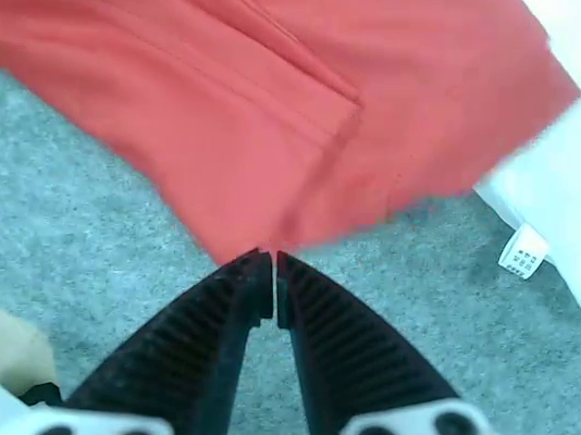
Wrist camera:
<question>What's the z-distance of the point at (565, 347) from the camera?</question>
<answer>23.8 centimeters</answer>
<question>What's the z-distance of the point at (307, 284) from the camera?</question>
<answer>12.1 centimeters</answer>
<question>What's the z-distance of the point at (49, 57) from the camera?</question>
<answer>16.2 centimeters</answer>
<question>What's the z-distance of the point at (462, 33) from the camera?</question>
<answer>16.6 centimeters</answer>
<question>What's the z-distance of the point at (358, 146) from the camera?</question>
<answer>18.3 centimeters</answer>
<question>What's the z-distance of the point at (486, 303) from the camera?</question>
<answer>22.3 centimeters</answer>
